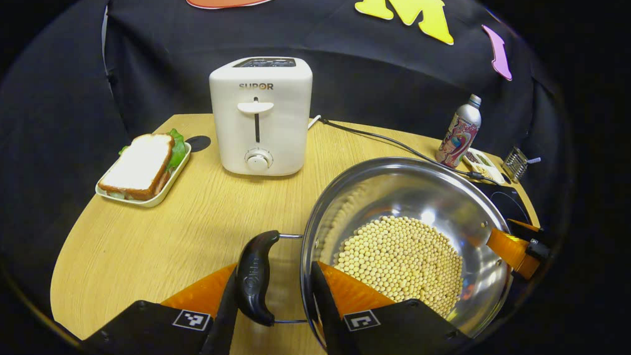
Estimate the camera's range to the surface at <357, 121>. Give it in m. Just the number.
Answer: 0.556
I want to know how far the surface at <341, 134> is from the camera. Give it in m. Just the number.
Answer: 0.392
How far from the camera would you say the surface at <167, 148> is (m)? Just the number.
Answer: 0.221
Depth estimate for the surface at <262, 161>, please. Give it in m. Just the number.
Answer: 0.233
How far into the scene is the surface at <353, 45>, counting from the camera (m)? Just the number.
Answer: 0.406
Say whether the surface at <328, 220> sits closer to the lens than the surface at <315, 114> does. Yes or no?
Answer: yes
